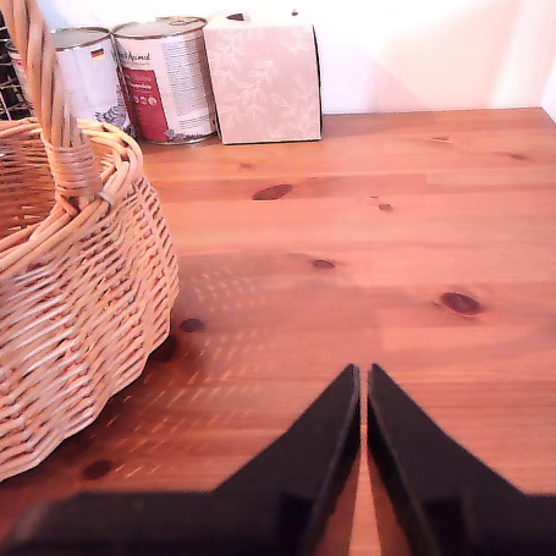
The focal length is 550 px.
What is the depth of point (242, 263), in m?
0.42
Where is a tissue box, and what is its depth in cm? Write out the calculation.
Location: (263, 60)
Opposite edges: (260, 18), (266, 141)
Span in the image = sqrt((266 - 260)**2 + (141 - 18)**2) = 123 px
Actual span ~ 12.5 cm
Distance from the camera = focal length * actual span / span in the image = 550 * 12.5 / 123 = 55.9 cm
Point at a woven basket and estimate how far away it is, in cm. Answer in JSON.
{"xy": [67, 265], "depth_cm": 23.8}
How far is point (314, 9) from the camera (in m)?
0.63
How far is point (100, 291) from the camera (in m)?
0.26
